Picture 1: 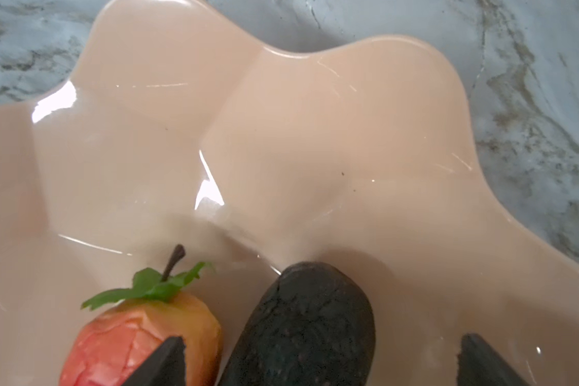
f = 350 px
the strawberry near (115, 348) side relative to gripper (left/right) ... left
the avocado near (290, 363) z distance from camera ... 11 centimeters
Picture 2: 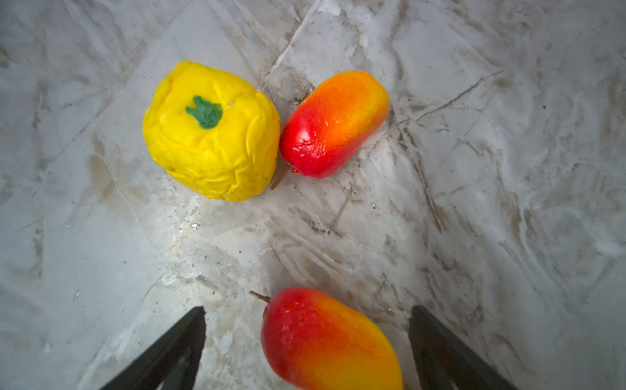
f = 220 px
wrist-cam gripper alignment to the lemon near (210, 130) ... left 4 centimeters and up 7 centimeters
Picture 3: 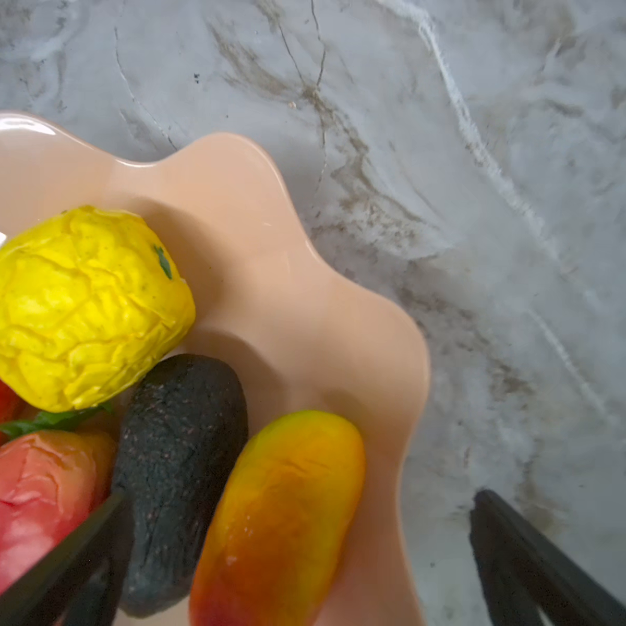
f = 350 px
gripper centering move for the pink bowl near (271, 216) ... left 1 centimeter and up 5 centimeters
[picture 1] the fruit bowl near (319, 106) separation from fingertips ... 8 centimeters
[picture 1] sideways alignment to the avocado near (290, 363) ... left 1 centimeter
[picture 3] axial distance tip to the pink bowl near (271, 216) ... 8 centimeters
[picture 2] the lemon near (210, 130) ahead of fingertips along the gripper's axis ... 3 centimeters
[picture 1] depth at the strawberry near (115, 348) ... 11 centimeters
